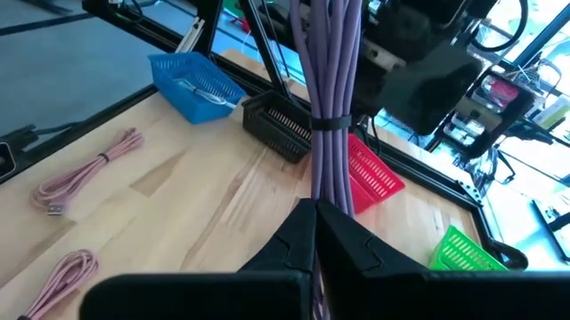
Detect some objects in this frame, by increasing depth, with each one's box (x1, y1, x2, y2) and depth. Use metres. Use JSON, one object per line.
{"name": "pink usb cable", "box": [18, 250, 98, 320], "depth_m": 0.285}
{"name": "pink usb cable", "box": [30, 128, 143, 215], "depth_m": 0.326}
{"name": "white cable", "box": [175, 78, 236, 108], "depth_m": 0.494}
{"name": "green plastic basket", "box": [429, 226, 508, 271], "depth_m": 0.510}
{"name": "red plastic basket", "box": [348, 134, 405, 214], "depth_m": 0.581}
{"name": "blue plastic basket", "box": [149, 52, 246, 124], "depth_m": 0.590}
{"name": "black plastic basket", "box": [242, 91, 312, 164], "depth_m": 0.612}

